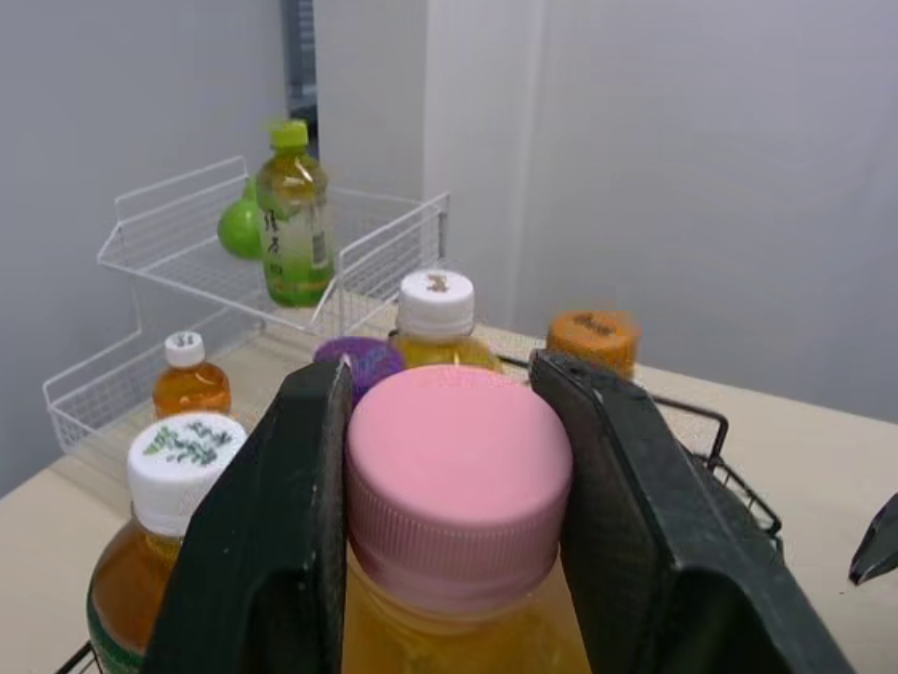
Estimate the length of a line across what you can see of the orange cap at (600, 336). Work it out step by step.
True size ≈ 3.1 cm
Edges: (554, 319), (636, 349)
Size in pixels = √((636 − 554)² + (349 − 319)²) = 87 px
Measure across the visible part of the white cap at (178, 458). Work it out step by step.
True size ≈ 3.2 cm
Edges: (138, 520), (207, 414)
Size in pixels = √((207 − 138)² + (520 − 414)²) = 126 px
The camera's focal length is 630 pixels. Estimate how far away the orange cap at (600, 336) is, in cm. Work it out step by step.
Distance from the camera = focal length × true size ÷ size in pixels = 630 × 3.1 ÷ 87 = 22.4 cm
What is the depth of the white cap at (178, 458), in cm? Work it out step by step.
Distance from the camera = focal length × true size ÷ size in pixels = 630 × 3.2 ÷ 126 = 16.0 cm
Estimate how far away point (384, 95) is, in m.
0.946
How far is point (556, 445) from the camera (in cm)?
8.1
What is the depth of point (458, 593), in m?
0.076
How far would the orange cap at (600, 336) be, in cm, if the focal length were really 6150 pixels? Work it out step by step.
Distance from the camera = focal length × true size ÷ size in pixels = 6150 × 3.1 ÷ 87 = 219.1 cm
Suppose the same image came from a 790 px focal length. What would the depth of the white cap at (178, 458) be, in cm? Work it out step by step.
Distance from the camera = focal length × true size ÷ size in pixels = 790 × 3.2 ÷ 126 = 20.1 cm
